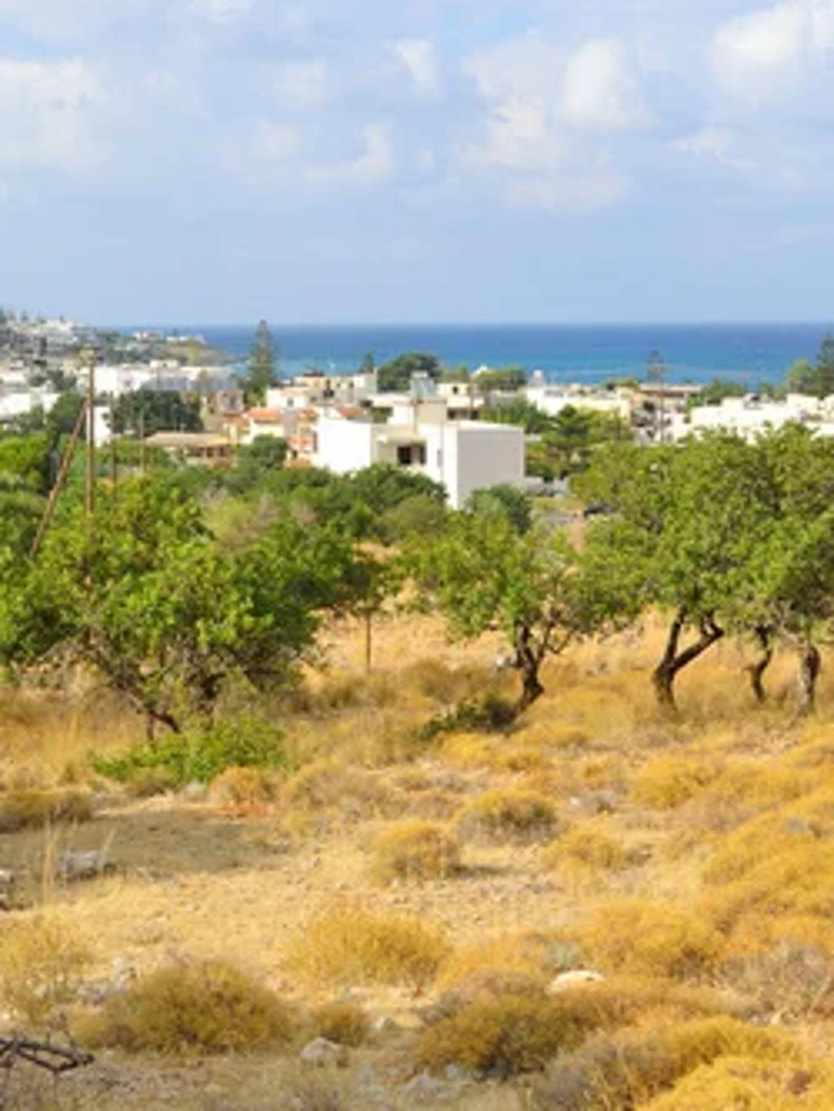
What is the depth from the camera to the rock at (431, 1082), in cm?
868.0
